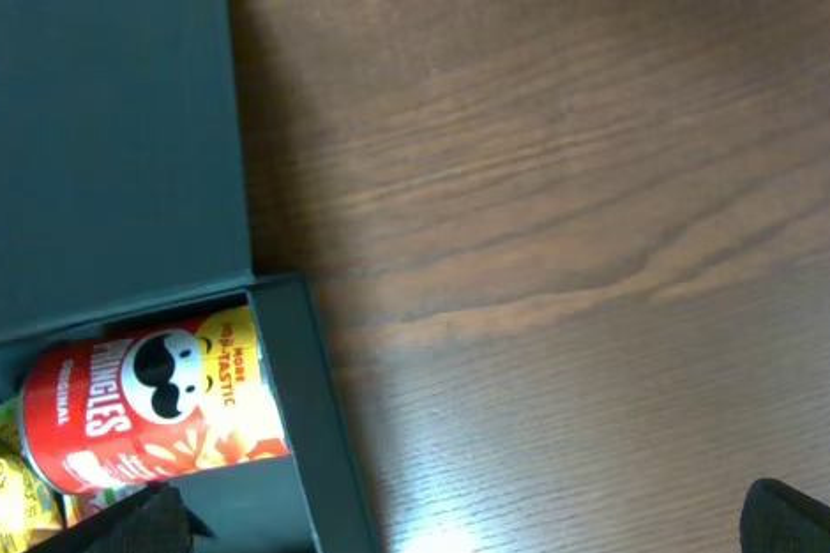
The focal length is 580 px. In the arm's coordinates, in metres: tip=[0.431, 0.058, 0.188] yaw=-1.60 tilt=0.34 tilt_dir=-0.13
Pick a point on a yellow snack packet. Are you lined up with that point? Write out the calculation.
Yellow snack packet: at (4, 518)
Where the gripper would land: (444, 349)
Offset right in the picture ≈ -0.198 m
Offset up in the picture ≈ -0.071 m
Picture right, in the arm's axes = (cos(yaw), sin(yaw)) = (cos(-1.60), sin(-1.60)) = (-0.029, -1.000)
Picture up, in the arm's axes = (-sin(yaw), cos(yaw)) = (1.000, -0.029)
Move = offset right · picture right + offset up · picture up = -0.198 · (-0.029, -1.000) + (-0.071) · (1.000, -0.029) = (-0.065, 0.200) m
Goal = tip + move = (0.431, 0.058) + (-0.065, 0.200) = (0.366, 0.258) m
Distance to move = √((-0.065)² + 0.200²) = 0.210 m
Lined up (within 0.02 m)? 0.210 ≥ 0.02, so no
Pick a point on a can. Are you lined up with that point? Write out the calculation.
Can: at (149, 403)
Where the gripper would land: (444, 349)
Offset right in the picture ≈ -0.115 m
Offset up in the picture ≈ -0.011 m
Picture right, in the arm's axes = (cos(yaw), sin(yaw)) = (cos(-1.60), sin(-1.60)) = (-0.029, -1.000)
Picture up, in the arm's axes = (-sin(yaw), cos(yaw)) = (1.000, -0.029)
Move = offset right · picture right + offset up · picture up = -0.115 · (-0.029, -1.000) + (-0.011) · (1.000, -0.029) = (-0.008, 0.115) m
Goal = tip + move = (0.431, 0.058) + (-0.008, 0.115) = (0.423, 0.173) m
Distance to move = √((-0.008)² + 0.115²) = 0.115 m
Lined up (within 0.02 m)? 0.115 ≥ 0.02, so no
